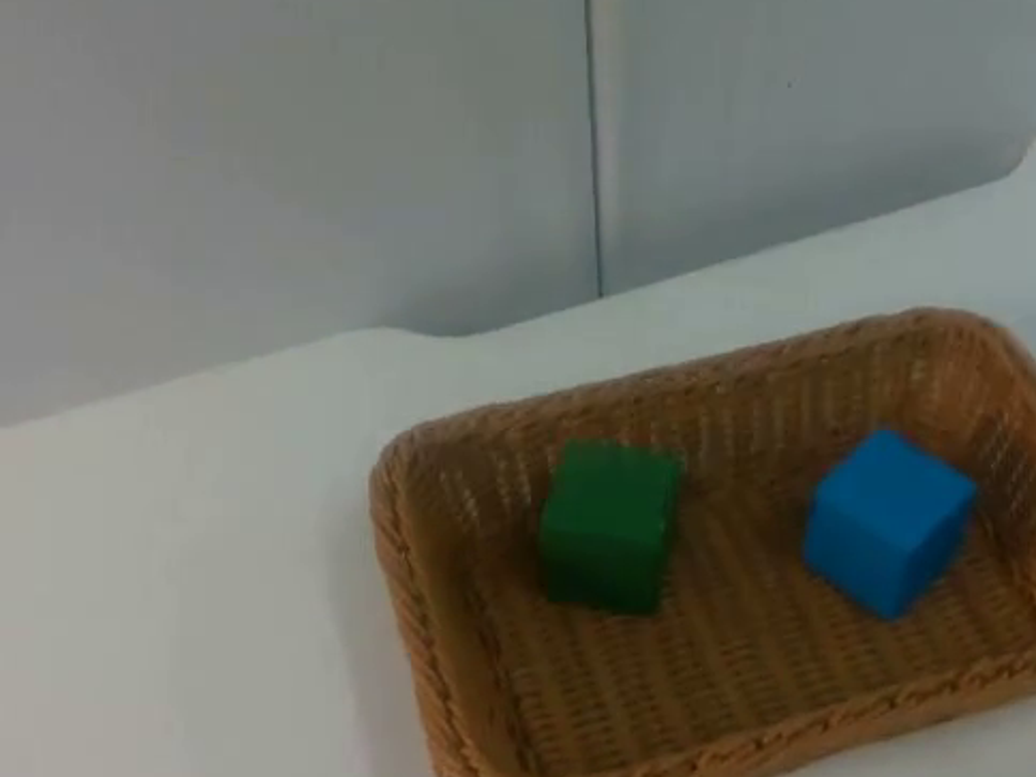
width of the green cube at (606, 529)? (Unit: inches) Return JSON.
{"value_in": 2.1}
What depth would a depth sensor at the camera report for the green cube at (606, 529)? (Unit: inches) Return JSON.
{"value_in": 20.4}
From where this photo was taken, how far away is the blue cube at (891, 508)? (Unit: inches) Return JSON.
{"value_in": 20.9}
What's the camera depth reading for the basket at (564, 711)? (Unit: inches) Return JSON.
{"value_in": 20.7}
